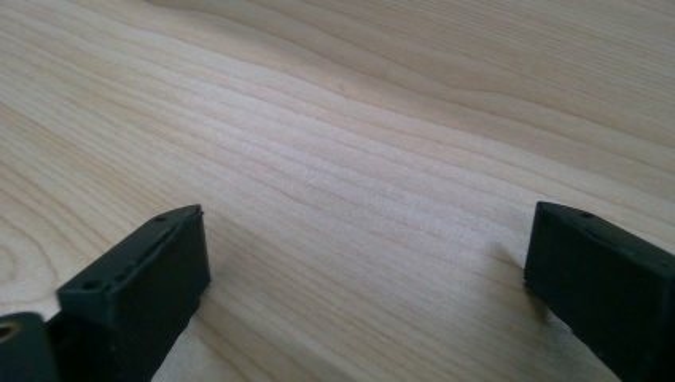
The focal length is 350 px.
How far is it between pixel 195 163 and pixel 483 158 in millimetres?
97

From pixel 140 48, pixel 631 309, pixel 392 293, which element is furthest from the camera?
pixel 140 48

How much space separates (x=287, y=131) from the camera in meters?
0.12

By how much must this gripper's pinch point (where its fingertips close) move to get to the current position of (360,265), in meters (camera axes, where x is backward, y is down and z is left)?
(0.012, 0.013, 0.002)

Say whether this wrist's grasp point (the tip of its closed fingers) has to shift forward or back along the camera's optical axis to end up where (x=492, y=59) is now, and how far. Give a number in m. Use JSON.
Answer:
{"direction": "forward", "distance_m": 0.024}

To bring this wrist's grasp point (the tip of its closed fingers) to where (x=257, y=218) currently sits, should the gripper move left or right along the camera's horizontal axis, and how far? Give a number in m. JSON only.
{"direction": "left", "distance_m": 0.033}

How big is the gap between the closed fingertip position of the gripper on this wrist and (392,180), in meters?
0.01

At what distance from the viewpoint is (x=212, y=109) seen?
0.410 feet

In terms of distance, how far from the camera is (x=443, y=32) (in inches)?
5.64

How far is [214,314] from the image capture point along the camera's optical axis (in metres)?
0.09

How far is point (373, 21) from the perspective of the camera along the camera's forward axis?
0.480 feet

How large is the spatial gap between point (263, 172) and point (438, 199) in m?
0.06

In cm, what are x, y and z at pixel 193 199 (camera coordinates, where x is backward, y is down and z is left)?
(-10.9, 0.2, 4.5)

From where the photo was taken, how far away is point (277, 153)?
117mm

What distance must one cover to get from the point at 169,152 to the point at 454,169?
0.316 feet

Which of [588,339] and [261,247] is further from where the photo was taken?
[261,247]

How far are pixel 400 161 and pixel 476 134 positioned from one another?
3.0cm

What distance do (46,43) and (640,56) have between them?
240 millimetres

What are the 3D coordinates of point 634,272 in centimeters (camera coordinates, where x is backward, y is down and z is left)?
(-6.0, 1.4, -5.2)

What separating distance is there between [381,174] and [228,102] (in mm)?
62

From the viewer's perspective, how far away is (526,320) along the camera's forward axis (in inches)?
3.69

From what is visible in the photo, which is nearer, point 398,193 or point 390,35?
point 398,193

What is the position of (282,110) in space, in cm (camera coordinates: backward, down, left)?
(-12.5, -2.9, 1.9)

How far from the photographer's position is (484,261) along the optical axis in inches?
3.98

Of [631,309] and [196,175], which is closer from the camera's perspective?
[631,309]

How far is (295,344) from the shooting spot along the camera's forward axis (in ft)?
0.30

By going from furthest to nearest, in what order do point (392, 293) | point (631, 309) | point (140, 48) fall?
1. point (140, 48)
2. point (392, 293)
3. point (631, 309)
